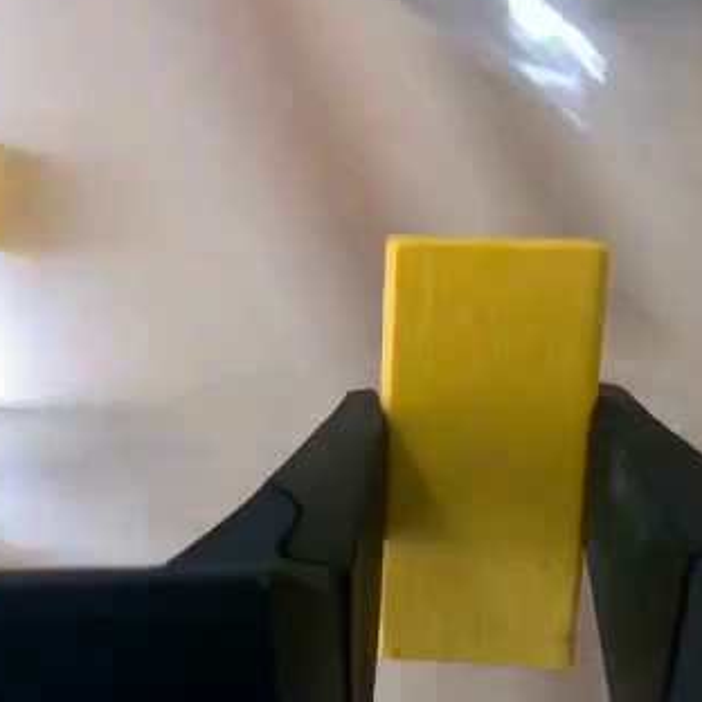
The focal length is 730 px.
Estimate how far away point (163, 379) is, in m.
0.24
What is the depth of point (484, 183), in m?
0.21
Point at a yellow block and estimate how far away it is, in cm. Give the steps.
Pixel: (493, 300)
Opposite edges: (390, 444), (584, 455)
Size in the image = sqrt((584 - 390)^2 + (455 - 444)^2) = 194 px
Physical size: about 2.2 cm
Depth = focal length * physical size / size in the image = 730 * 2.2 / 194 = 8.3 cm
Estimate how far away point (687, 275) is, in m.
0.20
